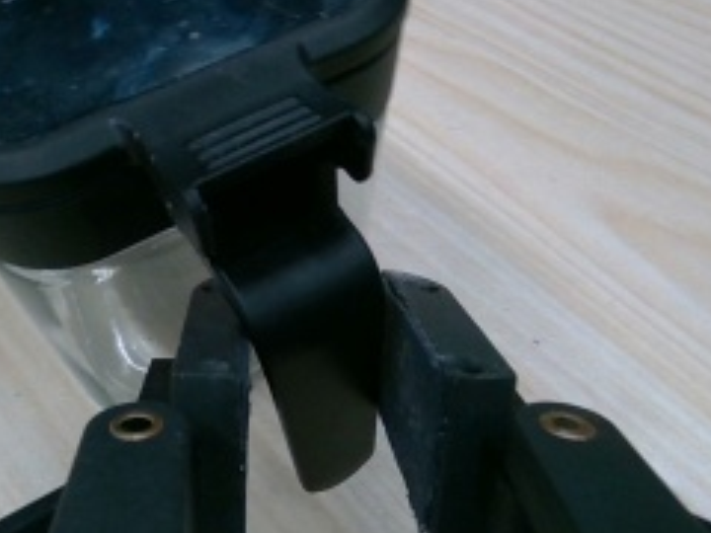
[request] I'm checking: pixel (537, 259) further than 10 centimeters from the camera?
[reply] yes
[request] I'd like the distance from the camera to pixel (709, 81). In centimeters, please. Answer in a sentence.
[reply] I'd say 21 centimeters.
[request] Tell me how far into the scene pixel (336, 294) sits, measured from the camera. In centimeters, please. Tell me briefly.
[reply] 8 centimeters from the camera.
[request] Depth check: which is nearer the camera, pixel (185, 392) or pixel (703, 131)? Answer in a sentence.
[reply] Pretty sure it's pixel (185, 392).
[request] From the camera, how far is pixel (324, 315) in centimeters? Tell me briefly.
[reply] About 8 centimeters.
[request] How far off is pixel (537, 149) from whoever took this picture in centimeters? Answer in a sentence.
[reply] It's 19 centimeters away.
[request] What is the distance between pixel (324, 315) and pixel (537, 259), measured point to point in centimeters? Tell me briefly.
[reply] Just about 10 centimeters.
